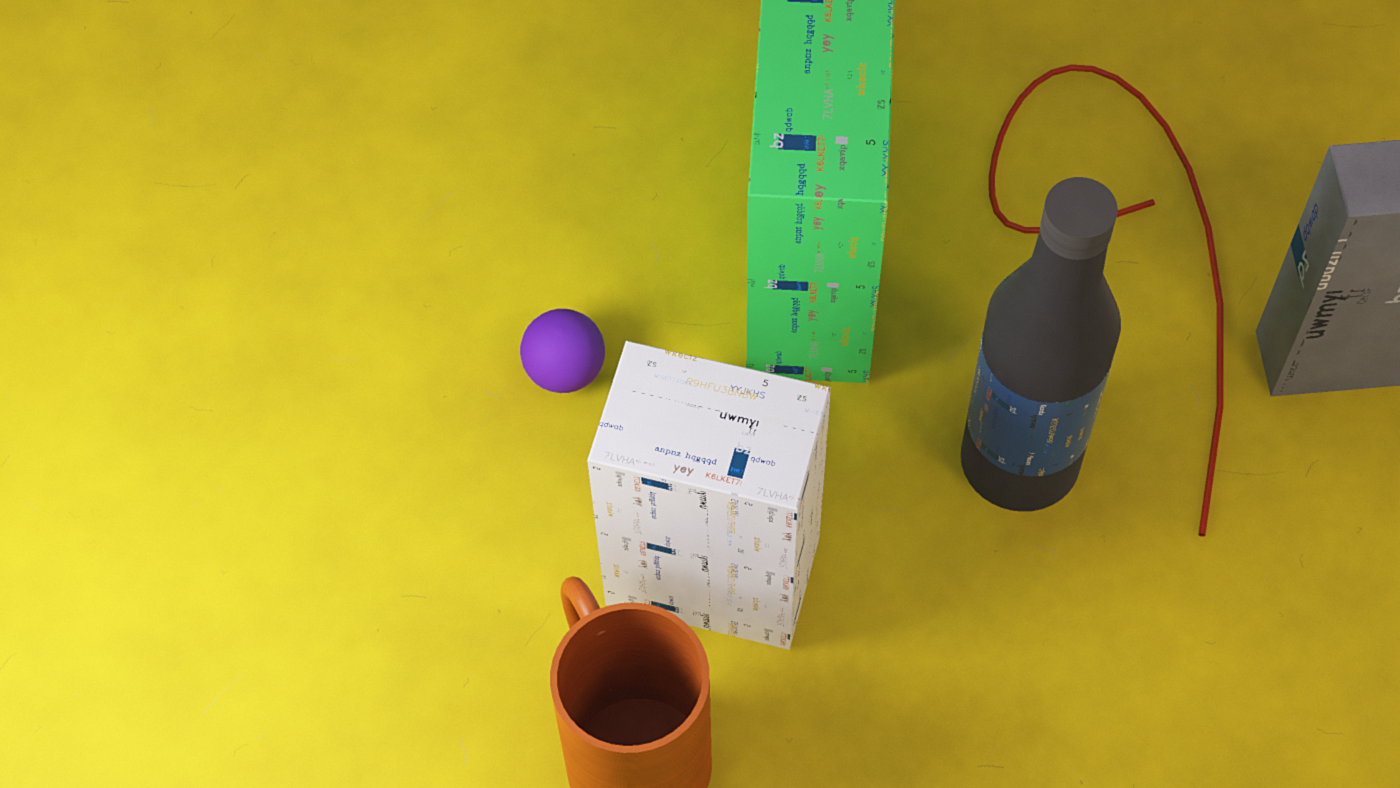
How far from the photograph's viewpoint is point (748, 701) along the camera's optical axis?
110.5 centimetres

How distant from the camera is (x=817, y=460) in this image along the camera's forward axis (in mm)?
1023

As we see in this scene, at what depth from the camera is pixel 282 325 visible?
1205 mm

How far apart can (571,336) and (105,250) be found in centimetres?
26.6

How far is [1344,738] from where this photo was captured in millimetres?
1092

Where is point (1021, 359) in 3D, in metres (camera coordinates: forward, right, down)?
(1.027, 0.142, -0.015)

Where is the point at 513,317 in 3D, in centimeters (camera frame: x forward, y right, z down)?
(120.6, -9.7, -4.0)

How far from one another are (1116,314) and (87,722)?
1.699ft

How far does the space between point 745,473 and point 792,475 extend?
20mm

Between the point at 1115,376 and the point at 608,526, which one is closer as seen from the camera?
the point at 608,526

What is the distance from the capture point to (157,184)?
49.11 inches

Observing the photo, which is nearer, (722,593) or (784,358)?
(722,593)

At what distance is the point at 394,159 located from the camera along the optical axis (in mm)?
1253

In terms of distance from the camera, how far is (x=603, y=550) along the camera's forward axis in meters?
1.070

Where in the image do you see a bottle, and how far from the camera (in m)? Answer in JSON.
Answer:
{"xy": [1045, 356], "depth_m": 1.020}

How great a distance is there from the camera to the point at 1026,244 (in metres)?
1.223

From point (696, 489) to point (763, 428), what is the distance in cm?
4.0

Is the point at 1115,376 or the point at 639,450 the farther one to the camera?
the point at 1115,376
